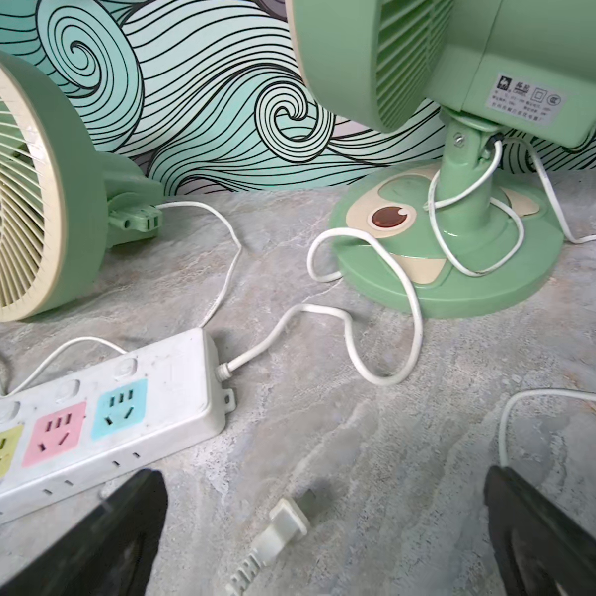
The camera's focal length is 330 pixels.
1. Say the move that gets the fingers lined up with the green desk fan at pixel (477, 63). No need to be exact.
10 centimeters right, then 11 centimeters up
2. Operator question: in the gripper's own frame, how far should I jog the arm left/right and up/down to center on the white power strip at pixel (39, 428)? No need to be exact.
20 centimeters left, then 10 centimeters down
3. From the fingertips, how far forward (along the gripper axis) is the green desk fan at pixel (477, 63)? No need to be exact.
18 centimeters
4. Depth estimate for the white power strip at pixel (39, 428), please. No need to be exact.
24 centimeters
